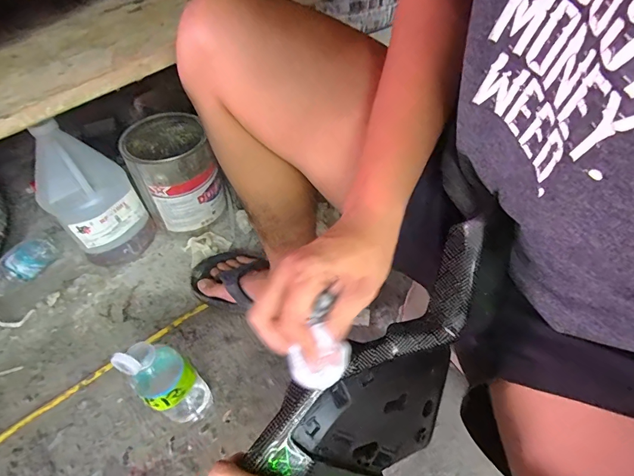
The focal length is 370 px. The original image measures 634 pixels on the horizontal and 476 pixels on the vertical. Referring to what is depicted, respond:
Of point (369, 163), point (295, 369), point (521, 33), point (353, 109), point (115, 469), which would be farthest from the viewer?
point (115, 469)

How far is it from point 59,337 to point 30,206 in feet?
1.44

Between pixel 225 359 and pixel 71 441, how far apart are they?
0.808 feet

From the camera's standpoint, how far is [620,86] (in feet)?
0.53

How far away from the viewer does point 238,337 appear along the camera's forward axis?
2.098ft

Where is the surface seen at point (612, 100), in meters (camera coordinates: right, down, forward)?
(0.130, -0.061, 0.166)

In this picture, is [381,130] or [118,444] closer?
[381,130]

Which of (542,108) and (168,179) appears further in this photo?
(168,179)

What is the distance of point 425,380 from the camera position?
0.34 metres

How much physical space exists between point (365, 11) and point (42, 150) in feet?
2.32

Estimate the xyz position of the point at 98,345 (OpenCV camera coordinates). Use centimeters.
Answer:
(-38.8, 18.9, 64.3)

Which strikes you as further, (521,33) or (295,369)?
(295,369)

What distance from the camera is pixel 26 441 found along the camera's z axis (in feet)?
1.79

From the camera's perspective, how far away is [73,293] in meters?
0.71

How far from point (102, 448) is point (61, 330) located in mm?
249

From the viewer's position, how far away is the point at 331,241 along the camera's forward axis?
27.0 centimetres

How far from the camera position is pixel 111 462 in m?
0.52

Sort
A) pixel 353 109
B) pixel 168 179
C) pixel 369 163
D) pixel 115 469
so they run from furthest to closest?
pixel 168 179, pixel 115 469, pixel 353 109, pixel 369 163

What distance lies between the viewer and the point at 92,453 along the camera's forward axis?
53.3 cm

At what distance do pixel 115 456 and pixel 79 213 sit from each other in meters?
0.39

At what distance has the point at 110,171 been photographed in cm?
68.1

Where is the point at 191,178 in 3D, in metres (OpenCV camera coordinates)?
(-0.236, -0.111, 0.685)

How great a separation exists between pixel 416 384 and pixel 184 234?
1.938 ft
